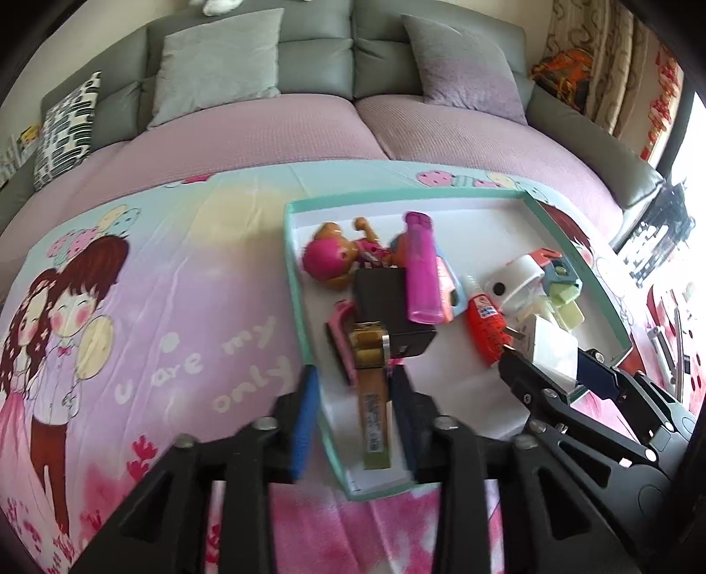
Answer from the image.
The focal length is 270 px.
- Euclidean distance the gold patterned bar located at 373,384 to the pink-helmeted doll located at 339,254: 10.2cm
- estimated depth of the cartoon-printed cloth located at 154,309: 19.1cm
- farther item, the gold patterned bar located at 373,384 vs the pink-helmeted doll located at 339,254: the pink-helmeted doll
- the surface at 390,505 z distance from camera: 12.8cm
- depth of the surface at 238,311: 19.8cm
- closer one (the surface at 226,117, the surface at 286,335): the surface at 286,335
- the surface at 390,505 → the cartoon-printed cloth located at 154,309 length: 23.5cm
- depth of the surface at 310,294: 20.5cm
